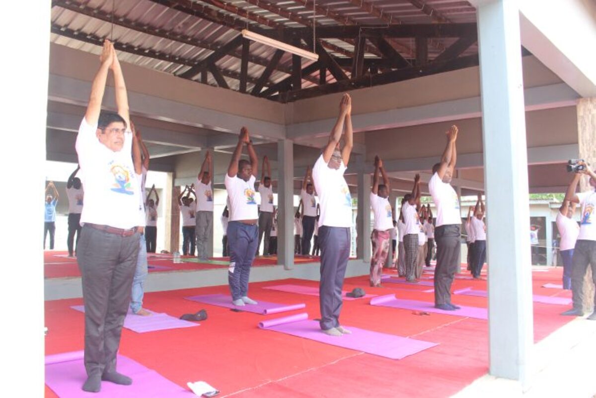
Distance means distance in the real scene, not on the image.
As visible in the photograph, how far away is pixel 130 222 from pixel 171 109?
5043 millimetres

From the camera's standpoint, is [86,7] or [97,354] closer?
[97,354]

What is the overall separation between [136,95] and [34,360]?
6.04 m

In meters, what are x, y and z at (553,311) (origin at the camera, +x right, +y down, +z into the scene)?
(3.20, 1.41, 5.91)

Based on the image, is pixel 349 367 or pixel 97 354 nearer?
pixel 97 354

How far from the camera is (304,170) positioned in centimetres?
1294

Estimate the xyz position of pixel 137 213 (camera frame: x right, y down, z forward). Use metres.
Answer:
(-0.97, 0.09, 2.83)

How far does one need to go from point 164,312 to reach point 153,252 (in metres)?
7.19

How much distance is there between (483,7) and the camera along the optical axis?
3.35 meters

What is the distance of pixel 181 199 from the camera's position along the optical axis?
464 inches

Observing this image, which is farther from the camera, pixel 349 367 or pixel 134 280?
pixel 134 280

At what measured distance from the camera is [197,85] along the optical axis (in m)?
7.85

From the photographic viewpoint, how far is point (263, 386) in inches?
112

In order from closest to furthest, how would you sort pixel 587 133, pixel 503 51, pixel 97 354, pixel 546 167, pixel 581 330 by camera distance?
pixel 97 354
pixel 503 51
pixel 581 330
pixel 587 133
pixel 546 167

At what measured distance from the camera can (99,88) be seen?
8.53 ft

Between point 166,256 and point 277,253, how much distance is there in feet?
11.6

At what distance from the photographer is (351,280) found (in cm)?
939

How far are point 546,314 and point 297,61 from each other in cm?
682

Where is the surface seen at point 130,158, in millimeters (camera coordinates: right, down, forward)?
(-1032, -248, 2895)

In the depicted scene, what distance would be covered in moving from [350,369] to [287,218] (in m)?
5.91

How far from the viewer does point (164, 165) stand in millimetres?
14367

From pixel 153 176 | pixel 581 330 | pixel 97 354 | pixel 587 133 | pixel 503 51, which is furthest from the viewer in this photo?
pixel 153 176

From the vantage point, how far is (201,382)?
276cm
